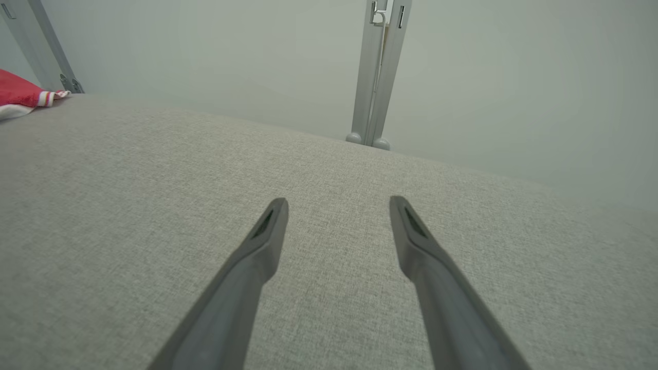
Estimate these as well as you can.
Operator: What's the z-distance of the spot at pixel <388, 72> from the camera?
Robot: 52.1 centimeters
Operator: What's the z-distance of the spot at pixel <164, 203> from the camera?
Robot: 19.8 centimeters
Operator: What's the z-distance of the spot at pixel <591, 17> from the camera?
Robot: 37.4 centimeters
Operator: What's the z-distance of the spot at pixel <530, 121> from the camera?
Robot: 48.7 centimeters
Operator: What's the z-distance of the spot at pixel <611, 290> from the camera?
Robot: 16.9 centimeters
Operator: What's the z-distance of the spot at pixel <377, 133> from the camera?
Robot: 60.7 centimeters
